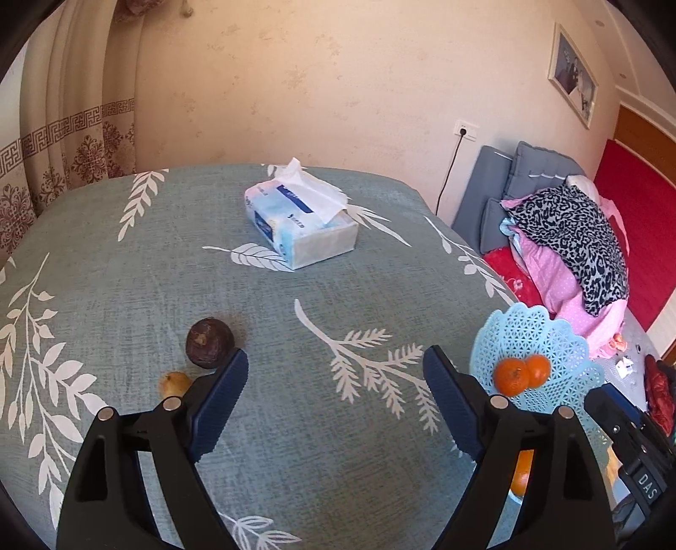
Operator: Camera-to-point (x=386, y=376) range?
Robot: 0.207m
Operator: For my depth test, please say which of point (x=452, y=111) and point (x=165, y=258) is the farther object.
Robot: Point (x=452, y=111)
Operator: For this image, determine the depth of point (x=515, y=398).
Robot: 0.198m
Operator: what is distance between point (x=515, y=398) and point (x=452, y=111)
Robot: 1.343m
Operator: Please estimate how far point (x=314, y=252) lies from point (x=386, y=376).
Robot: 0.149m
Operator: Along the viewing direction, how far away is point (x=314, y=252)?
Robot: 0.281m
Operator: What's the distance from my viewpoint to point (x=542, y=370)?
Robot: 0.191m
